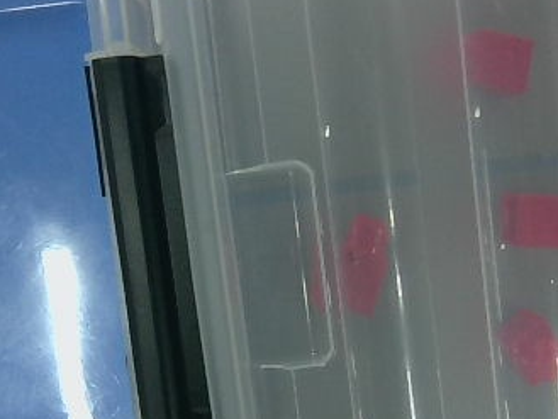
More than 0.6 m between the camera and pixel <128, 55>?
No.
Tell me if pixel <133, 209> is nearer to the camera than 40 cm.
Yes.
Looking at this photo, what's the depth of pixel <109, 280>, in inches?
Close to 18.8 in.
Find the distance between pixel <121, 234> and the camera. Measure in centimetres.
Its depth is about 30.7 cm.
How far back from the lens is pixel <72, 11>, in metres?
It's roughly 0.469 m from the lens.
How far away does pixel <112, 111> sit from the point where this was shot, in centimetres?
Maybe 30.4 cm.
